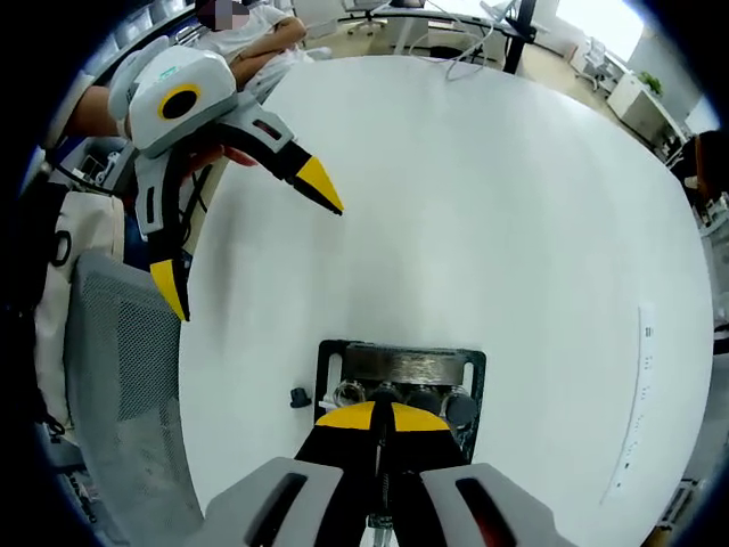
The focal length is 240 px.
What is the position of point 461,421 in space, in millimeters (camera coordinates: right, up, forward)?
(50, -78, 119)

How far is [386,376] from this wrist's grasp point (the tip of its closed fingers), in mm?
21

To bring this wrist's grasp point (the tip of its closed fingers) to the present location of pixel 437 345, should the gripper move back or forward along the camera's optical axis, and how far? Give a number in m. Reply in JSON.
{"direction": "forward", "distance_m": 0.065}

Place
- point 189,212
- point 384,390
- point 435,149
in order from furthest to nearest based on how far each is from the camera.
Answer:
point 189,212 → point 435,149 → point 384,390

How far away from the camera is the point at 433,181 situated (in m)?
0.226

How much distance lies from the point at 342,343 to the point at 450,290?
0.102 meters

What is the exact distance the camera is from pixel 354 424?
83 mm

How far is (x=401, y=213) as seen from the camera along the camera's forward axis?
22.0 centimetres

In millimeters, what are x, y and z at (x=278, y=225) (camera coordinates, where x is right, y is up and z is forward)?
(-101, 65, 227)

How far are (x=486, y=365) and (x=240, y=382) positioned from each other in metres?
0.228

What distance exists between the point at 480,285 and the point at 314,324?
5.85 inches

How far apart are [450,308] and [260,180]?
0.253 meters

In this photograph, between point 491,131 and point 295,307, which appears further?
point 491,131

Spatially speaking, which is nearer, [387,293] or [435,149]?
[387,293]

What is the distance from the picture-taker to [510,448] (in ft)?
0.534

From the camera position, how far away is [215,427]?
0.185m

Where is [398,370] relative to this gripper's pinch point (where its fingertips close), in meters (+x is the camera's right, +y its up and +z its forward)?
(0.009, 0.009, 0.022)

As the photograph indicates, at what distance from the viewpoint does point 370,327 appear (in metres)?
0.198

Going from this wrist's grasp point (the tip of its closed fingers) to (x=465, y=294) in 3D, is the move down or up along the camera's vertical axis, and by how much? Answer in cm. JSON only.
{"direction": "up", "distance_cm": 5.6}

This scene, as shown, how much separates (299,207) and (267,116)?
0.106 m

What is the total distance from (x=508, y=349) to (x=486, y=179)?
17.6 cm

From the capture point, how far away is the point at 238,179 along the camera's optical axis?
0.815 feet

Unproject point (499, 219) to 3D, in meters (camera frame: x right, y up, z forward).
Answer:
(0.123, 0.069, 0.212)

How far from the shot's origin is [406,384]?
0.470 ft

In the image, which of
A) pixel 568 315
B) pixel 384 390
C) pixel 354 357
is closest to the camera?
pixel 384 390

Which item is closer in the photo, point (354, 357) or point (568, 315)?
point (354, 357)

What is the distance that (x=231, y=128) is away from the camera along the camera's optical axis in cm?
12.2
